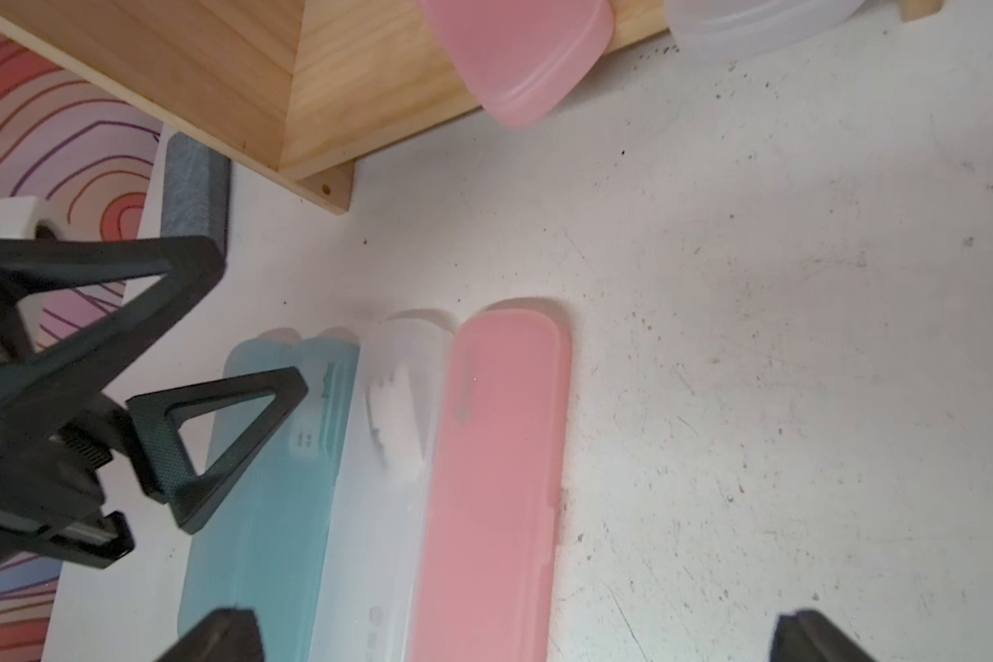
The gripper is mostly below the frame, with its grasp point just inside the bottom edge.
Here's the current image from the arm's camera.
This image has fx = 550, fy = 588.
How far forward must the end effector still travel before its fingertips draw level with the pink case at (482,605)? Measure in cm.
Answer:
Approximately 13.3 centimeters.
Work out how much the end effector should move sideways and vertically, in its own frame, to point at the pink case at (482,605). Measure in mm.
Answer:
Move the gripper 23 millimeters to the left and 159 millimeters down.
